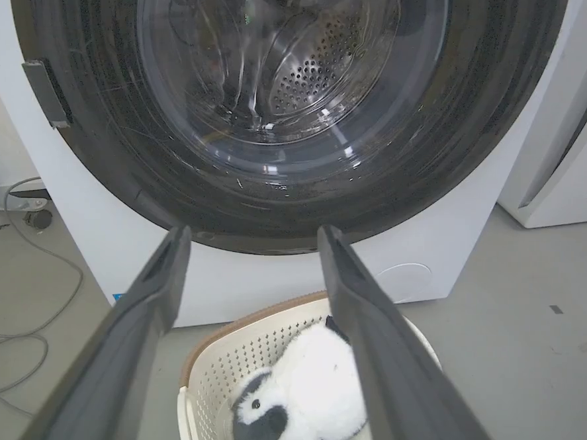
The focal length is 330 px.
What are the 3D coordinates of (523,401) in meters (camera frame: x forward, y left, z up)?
(0.524, -0.358, -0.285)

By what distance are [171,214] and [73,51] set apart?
18.9 centimetres

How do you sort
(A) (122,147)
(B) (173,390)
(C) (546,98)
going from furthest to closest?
(C) (546,98)
(B) (173,390)
(A) (122,147)

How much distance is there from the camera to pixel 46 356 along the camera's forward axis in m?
0.559

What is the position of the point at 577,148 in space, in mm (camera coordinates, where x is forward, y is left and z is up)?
(676, -567, 143)

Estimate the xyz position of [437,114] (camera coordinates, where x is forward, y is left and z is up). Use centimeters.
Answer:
(36.1, -15.4, 11.4)

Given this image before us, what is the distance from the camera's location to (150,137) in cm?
33.5

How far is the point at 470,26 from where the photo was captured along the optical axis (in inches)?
12.18

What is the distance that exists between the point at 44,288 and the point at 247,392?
1.873 feet

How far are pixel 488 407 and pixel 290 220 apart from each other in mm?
435

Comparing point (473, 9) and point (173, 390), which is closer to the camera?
point (473, 9)

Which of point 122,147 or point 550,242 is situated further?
point 550,242

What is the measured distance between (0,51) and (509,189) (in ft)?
3.302

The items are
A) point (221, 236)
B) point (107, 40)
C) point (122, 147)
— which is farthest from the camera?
point (221, 236)

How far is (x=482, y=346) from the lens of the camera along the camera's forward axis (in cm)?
59.8

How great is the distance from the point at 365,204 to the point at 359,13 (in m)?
0.213

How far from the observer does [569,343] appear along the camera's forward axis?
0.602 metres

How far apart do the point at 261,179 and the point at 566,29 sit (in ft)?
1.191

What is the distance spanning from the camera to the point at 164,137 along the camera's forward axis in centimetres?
34.5

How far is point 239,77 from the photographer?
0.364 metres

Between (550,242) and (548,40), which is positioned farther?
(550,242)

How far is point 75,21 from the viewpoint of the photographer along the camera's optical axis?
0.252 metres

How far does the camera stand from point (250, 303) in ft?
1.818
